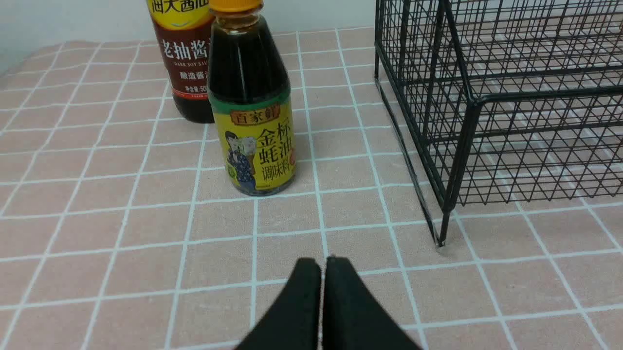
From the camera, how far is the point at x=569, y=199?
approx. 32.3 cm

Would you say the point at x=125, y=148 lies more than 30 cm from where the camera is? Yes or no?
yes

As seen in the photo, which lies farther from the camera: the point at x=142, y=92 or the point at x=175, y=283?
the point at x=142, y=92

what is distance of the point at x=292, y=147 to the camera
approx. 33.2 cm

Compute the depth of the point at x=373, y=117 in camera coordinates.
approx. 41.0 cm

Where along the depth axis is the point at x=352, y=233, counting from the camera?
approx. 30.5 cm

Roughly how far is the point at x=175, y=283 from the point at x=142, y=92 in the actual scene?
approx. 25.5 cm

